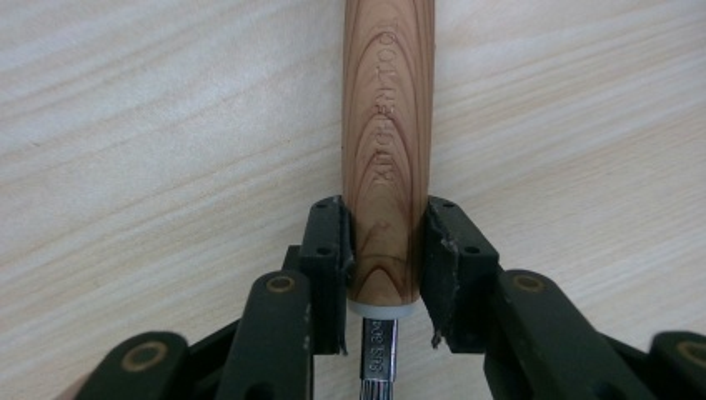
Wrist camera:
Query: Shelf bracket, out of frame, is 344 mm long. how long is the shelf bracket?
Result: The shelf bracket is 344 mm long.
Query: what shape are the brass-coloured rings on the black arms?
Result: round
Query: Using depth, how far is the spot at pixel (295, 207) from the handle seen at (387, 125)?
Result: Around 5.0 centimetres.
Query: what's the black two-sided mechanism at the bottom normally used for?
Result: It's used for gripping and holding objects.
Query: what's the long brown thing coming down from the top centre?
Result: wood-grain tool handle
